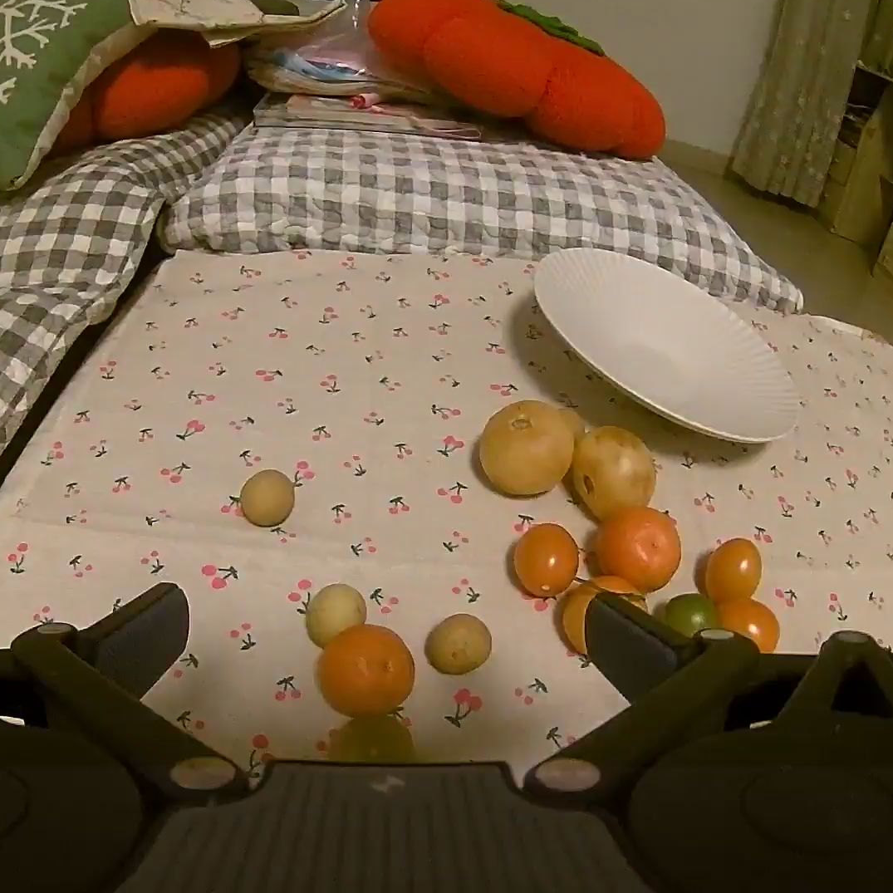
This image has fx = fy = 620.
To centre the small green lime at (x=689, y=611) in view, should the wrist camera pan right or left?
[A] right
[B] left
A
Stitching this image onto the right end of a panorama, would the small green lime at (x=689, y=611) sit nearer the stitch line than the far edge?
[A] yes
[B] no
B
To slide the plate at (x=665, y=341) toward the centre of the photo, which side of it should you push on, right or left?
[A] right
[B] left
A
